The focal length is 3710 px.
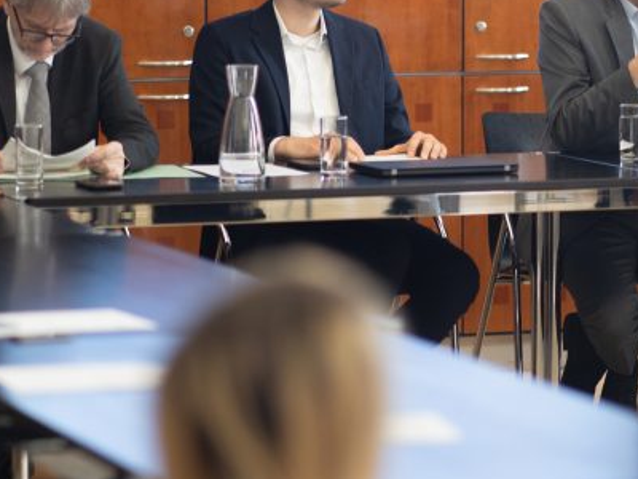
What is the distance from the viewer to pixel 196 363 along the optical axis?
2.33 meters

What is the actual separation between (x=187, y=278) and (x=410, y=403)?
1.85 metres

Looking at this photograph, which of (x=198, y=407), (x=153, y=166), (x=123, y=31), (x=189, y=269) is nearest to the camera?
(x=198, y=407)

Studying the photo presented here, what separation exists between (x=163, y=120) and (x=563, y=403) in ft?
24.6

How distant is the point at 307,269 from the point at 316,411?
20cm

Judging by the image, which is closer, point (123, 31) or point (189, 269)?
point (189, 269)

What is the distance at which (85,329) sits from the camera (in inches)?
213

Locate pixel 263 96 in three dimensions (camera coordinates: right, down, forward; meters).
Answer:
(-0.14, -0.37, 9.61)

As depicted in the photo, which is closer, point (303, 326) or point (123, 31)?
point (303, 326)

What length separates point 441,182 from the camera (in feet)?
27.4

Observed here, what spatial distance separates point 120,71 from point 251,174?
3.27 feet

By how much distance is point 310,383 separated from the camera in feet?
7.60

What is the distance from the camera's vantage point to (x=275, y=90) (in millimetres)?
9622

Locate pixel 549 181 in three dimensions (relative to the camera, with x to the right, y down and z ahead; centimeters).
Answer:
(52, -13, 841)

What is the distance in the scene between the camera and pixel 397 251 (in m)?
9.53

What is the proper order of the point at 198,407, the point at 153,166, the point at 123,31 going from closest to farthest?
the point at 198,407, the point at 153,166, the point at 123,31

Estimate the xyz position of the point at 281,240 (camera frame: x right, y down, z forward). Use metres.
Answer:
(-0.10, 0.00, 9.45)

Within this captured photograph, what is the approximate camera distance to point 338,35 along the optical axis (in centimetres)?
984

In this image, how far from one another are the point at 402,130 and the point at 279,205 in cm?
192

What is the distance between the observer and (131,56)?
11.9 meters

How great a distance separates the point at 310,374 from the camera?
2319 mm

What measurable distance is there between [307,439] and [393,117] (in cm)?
775

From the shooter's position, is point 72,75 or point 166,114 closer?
point 72,75
